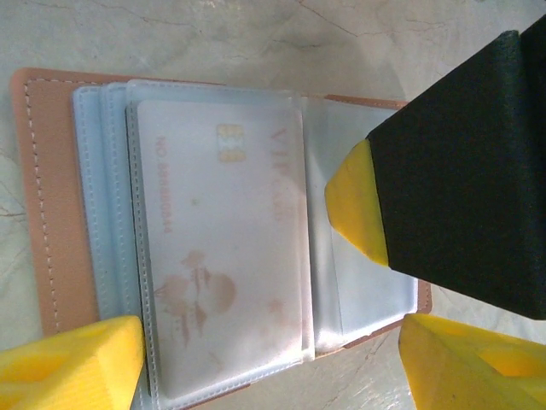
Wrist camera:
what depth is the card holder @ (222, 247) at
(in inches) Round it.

I'd estimate 4 inches.

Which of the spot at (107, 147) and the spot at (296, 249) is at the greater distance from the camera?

That's the spot at (296, 249).

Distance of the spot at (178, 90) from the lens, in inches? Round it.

About 4 inches.

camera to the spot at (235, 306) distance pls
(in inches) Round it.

4 inches or so.

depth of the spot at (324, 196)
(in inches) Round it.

The camera is 5 inches from the spot at (324, 196).

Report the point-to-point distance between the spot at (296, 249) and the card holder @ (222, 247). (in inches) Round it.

The distance is about 1 inch.

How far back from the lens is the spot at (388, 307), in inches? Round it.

The camera is 5 inches from the spot at (388, 307).

